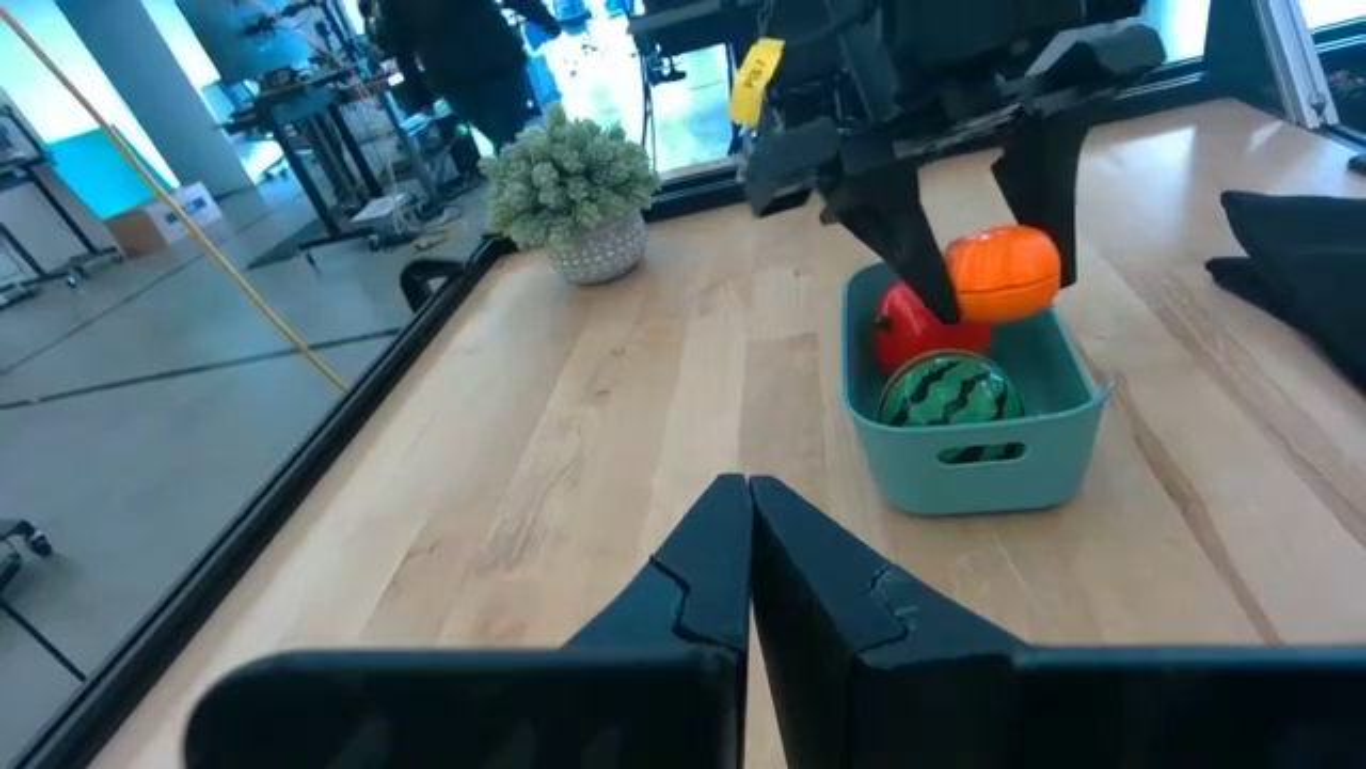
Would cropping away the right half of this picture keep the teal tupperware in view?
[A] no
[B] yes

A

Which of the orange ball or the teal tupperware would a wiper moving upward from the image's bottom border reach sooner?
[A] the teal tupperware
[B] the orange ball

A

